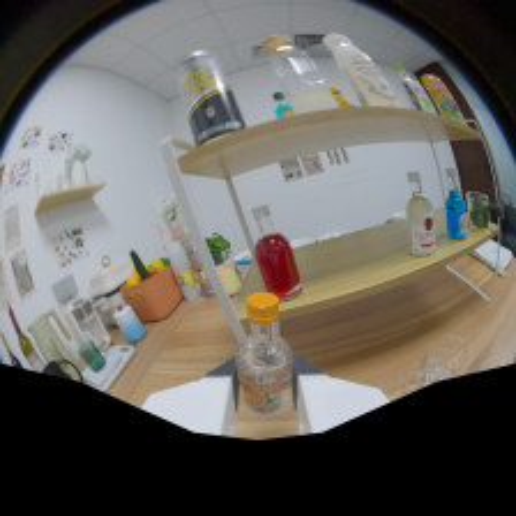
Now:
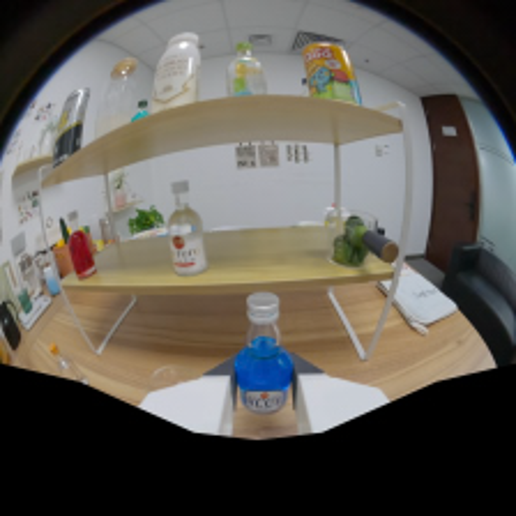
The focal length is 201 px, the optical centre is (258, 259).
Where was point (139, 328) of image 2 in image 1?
[310, 348]
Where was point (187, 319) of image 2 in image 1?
[358, 321]
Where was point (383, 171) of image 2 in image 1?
[414, 155]
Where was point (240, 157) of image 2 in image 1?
[286, 170]
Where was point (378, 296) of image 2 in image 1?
[473, 260]
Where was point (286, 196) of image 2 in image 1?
[338, 199]
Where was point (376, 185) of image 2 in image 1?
[412, 170]
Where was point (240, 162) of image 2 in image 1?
[287, 174]
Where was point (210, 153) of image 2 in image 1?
[255, 171]
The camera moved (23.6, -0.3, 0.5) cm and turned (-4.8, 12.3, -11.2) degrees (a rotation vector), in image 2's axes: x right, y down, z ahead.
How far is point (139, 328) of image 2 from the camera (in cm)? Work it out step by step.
Match in image 1: (310, 348)
Lens distortion: too large to triangulate
Estimated depth ≈ 34.6 cm
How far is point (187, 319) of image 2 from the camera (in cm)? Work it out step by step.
Match in image 1: (358, 321)
Lens distortion: too large to triangulate
Estimated depth ≈ 37.9 cm
